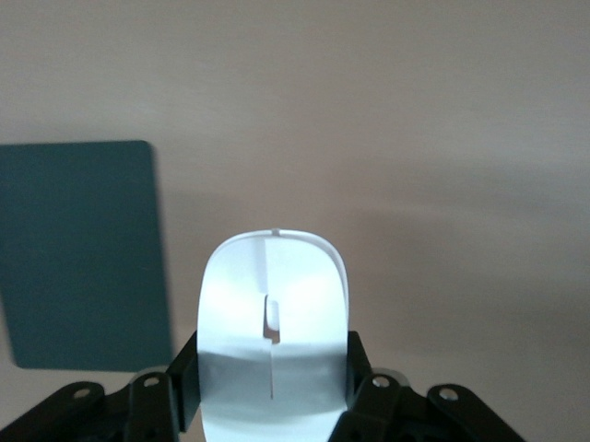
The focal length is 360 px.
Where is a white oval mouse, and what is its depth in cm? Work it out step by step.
Location: (273, 327)
Endpoints: (197, 335), (347, 335)
Size in the image = 347 - 197 = 150 px
True size ≈ 5.5 cm
Distance = focal length · true size / size in the image = 360 · 5.5 / 150 = 13.2 cm
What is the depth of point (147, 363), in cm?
31.9
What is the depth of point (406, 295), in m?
0.290
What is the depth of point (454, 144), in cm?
26.3
